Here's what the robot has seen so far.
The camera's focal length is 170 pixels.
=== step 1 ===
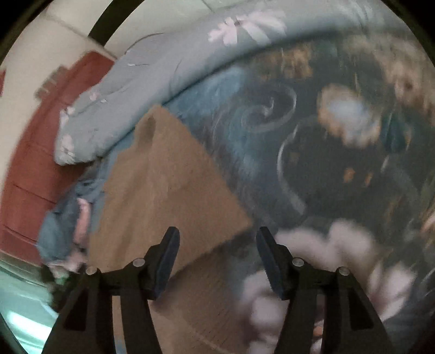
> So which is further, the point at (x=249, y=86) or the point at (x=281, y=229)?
the point at (x=249, y=86)
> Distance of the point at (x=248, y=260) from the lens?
around 14.0cm
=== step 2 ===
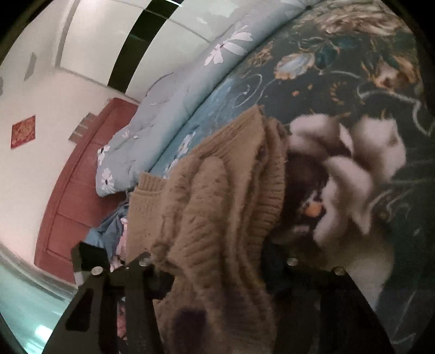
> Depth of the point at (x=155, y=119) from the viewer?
around 84.9cm
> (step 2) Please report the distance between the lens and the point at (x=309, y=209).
around 9.6cm
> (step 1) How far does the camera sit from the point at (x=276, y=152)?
around 16.6cm
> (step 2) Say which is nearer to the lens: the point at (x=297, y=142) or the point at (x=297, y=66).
the point at (x=297, y=142)
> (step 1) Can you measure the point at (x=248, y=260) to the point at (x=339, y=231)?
around 8.5cm
